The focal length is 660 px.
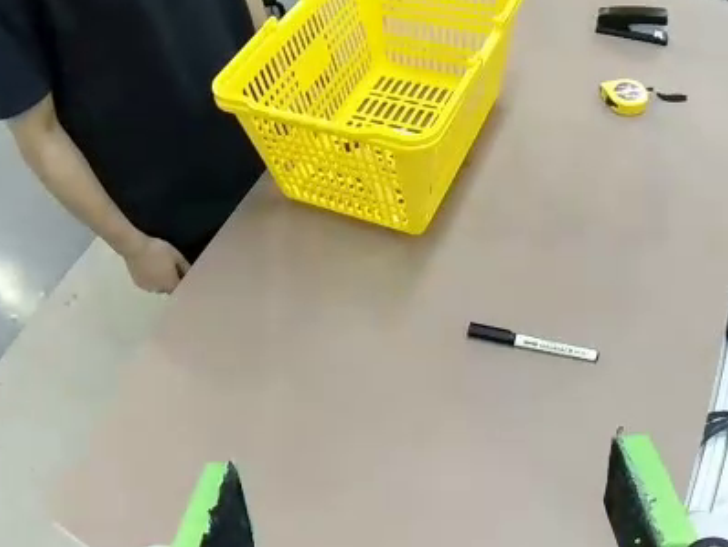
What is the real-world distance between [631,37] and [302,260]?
2.119 feet

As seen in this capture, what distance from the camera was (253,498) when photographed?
598mm

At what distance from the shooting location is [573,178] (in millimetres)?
787

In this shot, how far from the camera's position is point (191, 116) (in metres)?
0.872

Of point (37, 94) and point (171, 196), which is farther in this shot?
point (171, 196)

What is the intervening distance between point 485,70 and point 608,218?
0.226 m

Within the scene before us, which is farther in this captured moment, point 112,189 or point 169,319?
point 112,189

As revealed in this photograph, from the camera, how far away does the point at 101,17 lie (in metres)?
0.710

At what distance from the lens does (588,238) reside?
2.396 feet

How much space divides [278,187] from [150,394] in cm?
30.8

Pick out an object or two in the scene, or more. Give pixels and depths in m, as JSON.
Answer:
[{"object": "yellow slotted plastic basket", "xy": [374, 83], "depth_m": 0.923}, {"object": "matte grey-brown table", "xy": [330, 403], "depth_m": 0.649}, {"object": "black-capped white marker", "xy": [533, 344], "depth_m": 0.659}]

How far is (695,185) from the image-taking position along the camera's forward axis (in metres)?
0.763

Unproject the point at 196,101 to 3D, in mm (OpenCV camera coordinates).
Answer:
(-230, -235, 866)

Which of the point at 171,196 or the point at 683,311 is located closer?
the point at 683,311

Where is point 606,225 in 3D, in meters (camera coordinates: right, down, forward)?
(0.284, -0.057, 0.739)

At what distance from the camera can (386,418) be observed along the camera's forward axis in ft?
2.076

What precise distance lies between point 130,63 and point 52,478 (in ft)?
4.004

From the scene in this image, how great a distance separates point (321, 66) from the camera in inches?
32.89
